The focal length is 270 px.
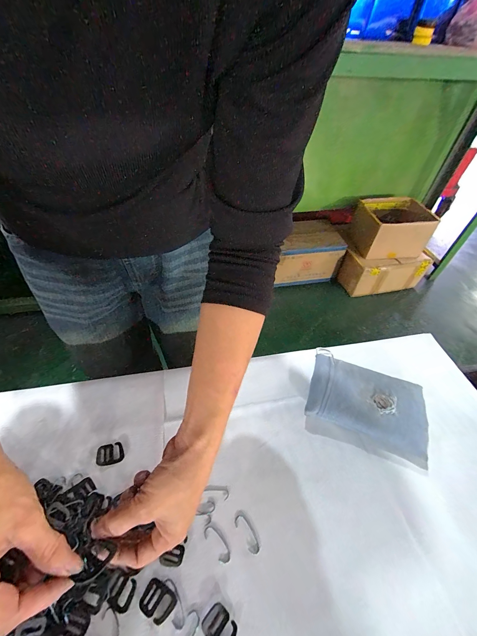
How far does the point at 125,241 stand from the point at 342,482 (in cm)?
42.7

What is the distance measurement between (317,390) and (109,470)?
0.300 metres

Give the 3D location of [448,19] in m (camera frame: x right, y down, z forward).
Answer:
(0.598, -0.853, 0.768)

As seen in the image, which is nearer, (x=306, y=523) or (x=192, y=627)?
(x=192, y=627)

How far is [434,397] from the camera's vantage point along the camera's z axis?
43.1 centimetres

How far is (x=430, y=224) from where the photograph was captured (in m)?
1.302

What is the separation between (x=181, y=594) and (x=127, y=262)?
0.391m

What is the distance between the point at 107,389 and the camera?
41.6 centimetres

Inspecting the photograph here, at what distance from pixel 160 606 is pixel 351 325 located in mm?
1336

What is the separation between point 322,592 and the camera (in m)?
0.275

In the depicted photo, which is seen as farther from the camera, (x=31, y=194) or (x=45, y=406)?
(x=45, y=406)

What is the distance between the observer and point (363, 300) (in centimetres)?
149.9

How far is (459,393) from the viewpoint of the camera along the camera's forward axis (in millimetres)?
434

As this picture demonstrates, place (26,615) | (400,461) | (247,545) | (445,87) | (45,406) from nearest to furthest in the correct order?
(26,615)
(247,545)
(400,461)
(45,406)
(445,87)

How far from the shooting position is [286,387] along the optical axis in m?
0.430

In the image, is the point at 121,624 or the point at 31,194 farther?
the point at 31,194

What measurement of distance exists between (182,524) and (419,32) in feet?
4.242

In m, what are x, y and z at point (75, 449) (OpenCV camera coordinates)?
(-0.217, 0.175, 0.358)

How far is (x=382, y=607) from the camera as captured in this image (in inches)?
10.56

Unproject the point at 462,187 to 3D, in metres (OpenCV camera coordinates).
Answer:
(1.479, -0.863, 1.775)

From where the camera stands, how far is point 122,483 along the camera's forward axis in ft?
1.092

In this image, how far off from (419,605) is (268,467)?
190 millimetres

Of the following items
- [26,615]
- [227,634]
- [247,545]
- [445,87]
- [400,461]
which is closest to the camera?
[26,615]
